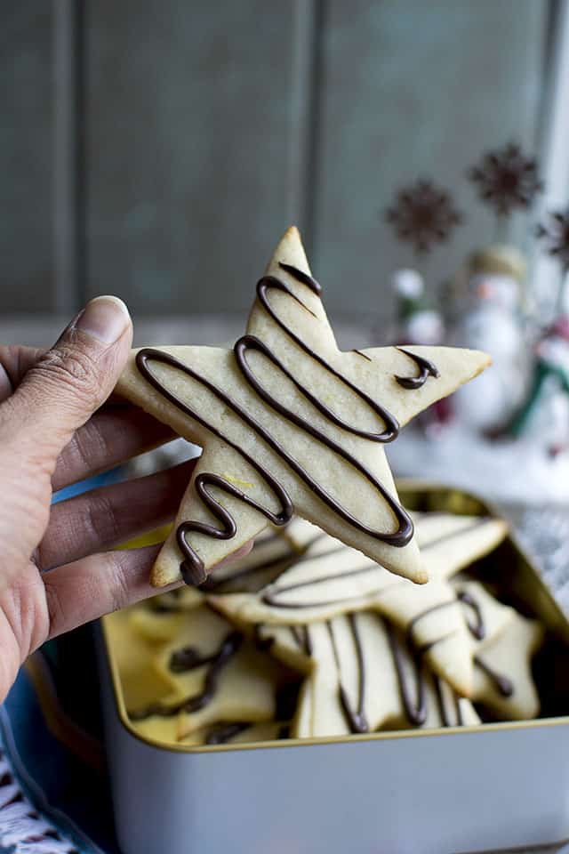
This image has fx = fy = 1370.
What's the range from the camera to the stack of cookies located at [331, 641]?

about 19.5 inches

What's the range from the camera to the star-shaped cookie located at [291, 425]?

about 17.9 inches

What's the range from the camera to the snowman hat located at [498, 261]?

about 30.5 inches

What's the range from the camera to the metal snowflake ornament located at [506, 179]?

about 26.8 inches

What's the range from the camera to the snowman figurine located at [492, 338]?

about 28.2 inches

